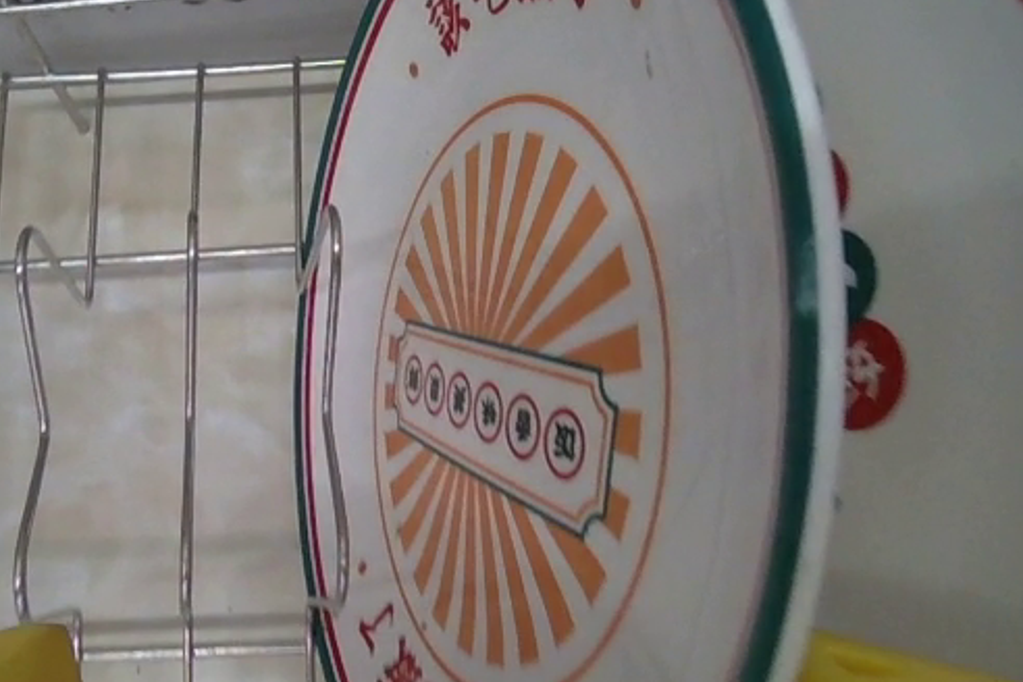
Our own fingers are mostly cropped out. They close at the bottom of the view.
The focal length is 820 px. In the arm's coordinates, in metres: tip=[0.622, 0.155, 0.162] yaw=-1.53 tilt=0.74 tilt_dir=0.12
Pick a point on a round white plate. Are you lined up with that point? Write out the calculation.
Round white plate: at (566, 369)
Where the gripper would land, going straight down: (427, 637)
Error right in the picture ≈ 0.024 m
Error up in the picture ≈ 0.041 m
Picture right, in the arm's axes = (cos(yaw), sin(yaw)) = (cos(-1.53), sin(-1.53)) = (0.041, -0.999)
Picture up, in the arm's axes = (-sin(yaw), cos(yaw)) = (0.999, 0.041)
Move = error right * picture right + error up * picture up = 0.024 * (0.041, -0.999) + 0.041 * (0.999, 0.041) = (0.042, -0.022) m
Target = tip + move = (0.622, 0.155) + (0.042, -0.022) = (0.664, 0.133) m
Length of the move = sqrt(0.042^2 + (-0.022)^2) = 0.047 m
Lined up (within 0.02 m)? 0.047 >= 0.02, so no
